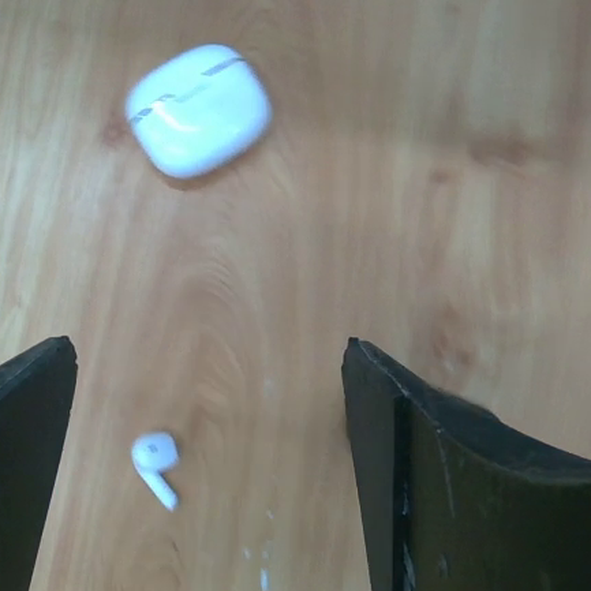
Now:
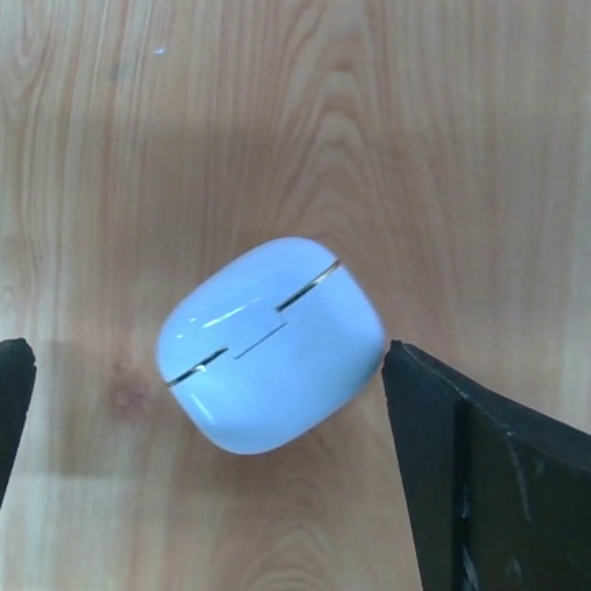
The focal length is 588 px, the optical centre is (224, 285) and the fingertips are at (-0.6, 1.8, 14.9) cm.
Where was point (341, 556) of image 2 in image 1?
[244, 255]
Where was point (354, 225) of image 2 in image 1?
[275, 45]
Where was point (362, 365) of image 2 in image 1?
[259, 124]
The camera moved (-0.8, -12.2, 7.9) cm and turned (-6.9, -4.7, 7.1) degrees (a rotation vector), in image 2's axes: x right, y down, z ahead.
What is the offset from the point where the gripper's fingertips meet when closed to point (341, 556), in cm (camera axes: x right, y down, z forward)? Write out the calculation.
Same point in image 1: (244, 255)
Lens distortion: small
Corrected for the turn = (244, 255) rotated by (6.9, 4.7, -7.1) degrees = (285, 178)
Parallax in y = 178 - 556 = -378 px
Pixels from centre = 178 - 285 = -107 px
Depth = (focal length * move down - pixels from centre * move ahead) / parallax = (588 * (-12.2) - (-107) * 7.9) / (-378) = (-7173.6 - (-845.3)) / (-378) = -6328.3 / (-378) = 16.7 cm
Right of the camera = (x - centre x) * depth / focal length = (341 - 224) * 16.7 / 588 = 3.3 cm
Down from the camera = (y - centre y) * depth / focal length = (556 - 285) * 16.7 / 588 = 7.7 cm
Offset = (right, down, depth) - fingertips = (3.3, 7.7, 16.7) - (-0.6, 1.8, 14.9) = (3.9, 5.9, 1.8) cm
Would closing now pinch that exact spot? no
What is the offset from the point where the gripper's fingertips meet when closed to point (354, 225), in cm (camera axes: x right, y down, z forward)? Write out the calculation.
Same point in image 1: (275, 45)
Lens distortion: small
Corrected for the turn = (275, 45) rotated by (6.9, 4.7, -7.1) degrees = (292, -53)
Parallax in y = -53 - 225 = -278 px
Pixels from centre = -53 - 285 = -338 px
Depth = (focal length * move down - pixels from centre * move ahead) / parallax = (588 * (-12.2) - (-338) * 7.9) / (-278) = (-7173.6 - (-2670.2)) / (-278) = -4503.4 / (-278) = 16.2 cm
Right of the camera = (x - centre x) * depth / focal length = (354 - 224) * 16.2 / 588 = 3.6 cm
Down from the camera = (y - centre y) * depth / focal length = (225 - 285) * 16.2 / 588 = -1.7 cm
Offset = (right, down, depth) - fingertips = (3.6, -1.7, 16.2) - (-0.6, 1.8, 14.9) = (4.2, -3.5, 1.3) cm
Would closing now pinch that exact spot? no
